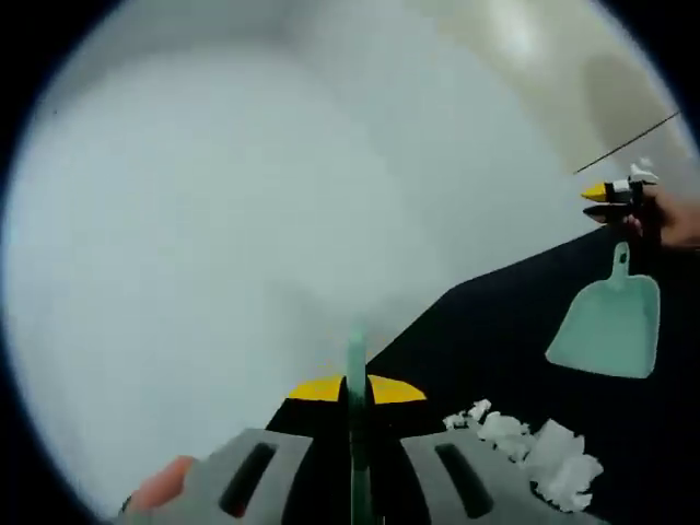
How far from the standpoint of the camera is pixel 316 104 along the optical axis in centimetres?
69.9

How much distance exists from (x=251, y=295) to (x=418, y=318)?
45.2 cm

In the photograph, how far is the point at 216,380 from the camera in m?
0.356

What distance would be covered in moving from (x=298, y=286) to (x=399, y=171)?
0.523 m

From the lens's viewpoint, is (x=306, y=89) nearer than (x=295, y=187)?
No

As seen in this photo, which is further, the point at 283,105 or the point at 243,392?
the point at 283,105

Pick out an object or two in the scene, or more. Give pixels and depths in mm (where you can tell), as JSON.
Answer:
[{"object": "trash", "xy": [537, 448]}, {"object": "broom handle", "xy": [357, 361], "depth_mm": 107}, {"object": "dark tabletop", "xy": [492, 328], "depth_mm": 341}, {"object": "pale green dustpan", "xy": [611, 328]}]

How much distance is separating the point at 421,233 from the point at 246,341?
61.6 cm

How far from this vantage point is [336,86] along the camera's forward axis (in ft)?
2.425

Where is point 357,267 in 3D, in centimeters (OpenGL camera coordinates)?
(0.1, 0.6, -59.2)

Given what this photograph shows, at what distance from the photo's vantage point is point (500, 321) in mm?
347

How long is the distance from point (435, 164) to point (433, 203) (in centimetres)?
13.1

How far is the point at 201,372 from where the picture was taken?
13.59 inches

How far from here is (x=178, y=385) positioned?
12.16 inches

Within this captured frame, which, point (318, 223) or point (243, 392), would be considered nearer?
point (243, 392)

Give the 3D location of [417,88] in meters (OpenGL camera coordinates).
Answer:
(0.188, 0.566, -0.537)

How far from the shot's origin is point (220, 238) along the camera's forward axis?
0.437m

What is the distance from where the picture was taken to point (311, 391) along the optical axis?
0.302ft
